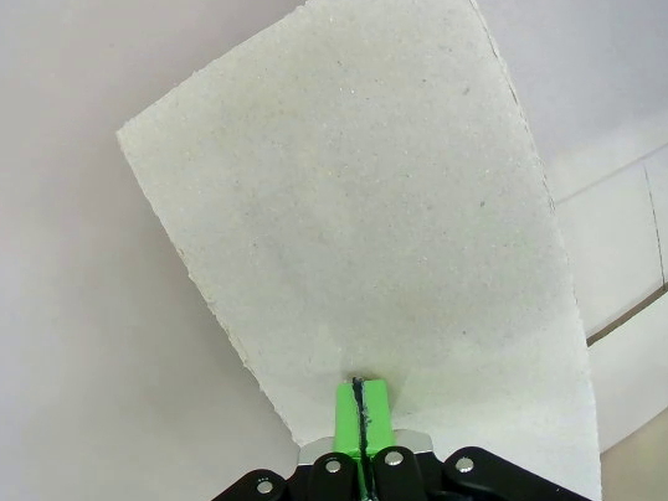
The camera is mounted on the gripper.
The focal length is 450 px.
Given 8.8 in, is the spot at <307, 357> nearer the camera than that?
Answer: Yes.
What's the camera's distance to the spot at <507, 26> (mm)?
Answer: Around 196 mm.
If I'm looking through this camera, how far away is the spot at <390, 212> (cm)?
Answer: About 12.7 cm.
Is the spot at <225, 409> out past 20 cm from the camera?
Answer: Yes.
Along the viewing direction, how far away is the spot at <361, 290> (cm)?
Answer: I'd say 13.7 cm.
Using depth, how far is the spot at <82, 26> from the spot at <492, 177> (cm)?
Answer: Close to 19.9 cm.
